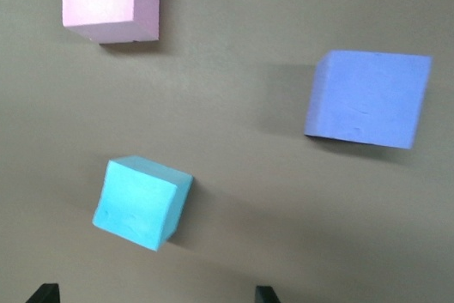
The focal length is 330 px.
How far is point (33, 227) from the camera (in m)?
0.380
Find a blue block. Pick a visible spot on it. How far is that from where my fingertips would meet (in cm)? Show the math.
Where the fingertips would meet: pixel (160, 293), depth ≈ 16.4 cm
Blue block: pixel (367, 93), depth ≈ 22.5 cm
Forward = object depth − fingertip depth = 22.5 − 16.4 = 6.1 cm
Right of the fingertips ≈ 13.7 cm
Down from the fingertips ≈ -11.3 cm
Straight-line distance = √(forward² + right² + down²) = √(6.1² + 13.7² + (-11.3)²) = 18.8 cm
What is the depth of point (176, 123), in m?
0.324
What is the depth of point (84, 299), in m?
0.372
